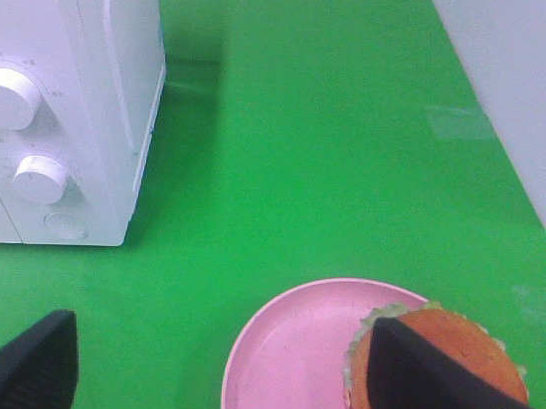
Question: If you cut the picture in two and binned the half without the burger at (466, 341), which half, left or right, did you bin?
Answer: left

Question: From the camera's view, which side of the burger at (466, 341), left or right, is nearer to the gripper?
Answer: left

